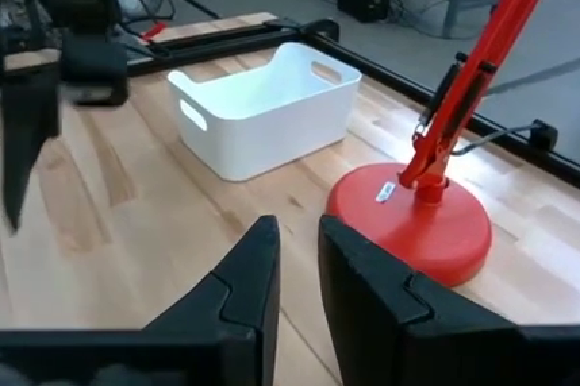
**What would you say the width of the white bin is (centimetres)? Tell me briefly.**
Approximately 20.3cm.

**From this vantage point, how far off is the white bin (centimetres)? Tell me briefly.**
Maybe 43.2cm.

